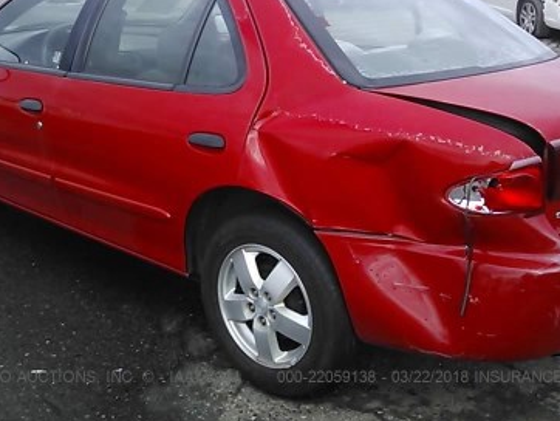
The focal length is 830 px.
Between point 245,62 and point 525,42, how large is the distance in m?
1.30

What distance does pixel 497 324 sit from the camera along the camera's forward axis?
2.55 meters

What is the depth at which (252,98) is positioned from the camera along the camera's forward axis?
2.97 metres

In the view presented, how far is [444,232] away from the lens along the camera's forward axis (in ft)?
8.39

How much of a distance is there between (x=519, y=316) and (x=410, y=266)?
356mm

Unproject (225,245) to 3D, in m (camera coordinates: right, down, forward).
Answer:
(-0.21, 0.13, 3.08)

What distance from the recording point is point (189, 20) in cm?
336

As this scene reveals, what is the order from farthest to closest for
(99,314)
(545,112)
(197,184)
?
(99,314)
(197,184)
(545,112)

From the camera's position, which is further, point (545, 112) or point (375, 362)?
point (375, 362)

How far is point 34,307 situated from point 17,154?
0.76 m

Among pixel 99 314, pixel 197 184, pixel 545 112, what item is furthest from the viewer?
pixel 99 314

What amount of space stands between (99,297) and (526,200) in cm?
217

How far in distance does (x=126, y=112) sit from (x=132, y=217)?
1.45ft

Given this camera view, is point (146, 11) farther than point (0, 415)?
Yes

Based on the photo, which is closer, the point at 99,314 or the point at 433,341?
the point at 433,341

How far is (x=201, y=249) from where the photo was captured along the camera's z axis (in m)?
3.26

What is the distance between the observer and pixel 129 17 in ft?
11.8

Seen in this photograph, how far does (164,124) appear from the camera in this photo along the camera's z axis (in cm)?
321

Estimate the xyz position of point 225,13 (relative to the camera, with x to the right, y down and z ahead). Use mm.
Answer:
(-215, -771, 3208)

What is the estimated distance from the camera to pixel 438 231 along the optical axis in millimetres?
2563

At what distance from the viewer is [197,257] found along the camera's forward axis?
10.9 feet

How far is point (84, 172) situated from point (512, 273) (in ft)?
6.40

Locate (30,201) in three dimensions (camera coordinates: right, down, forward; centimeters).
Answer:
(-123, -4, 404)
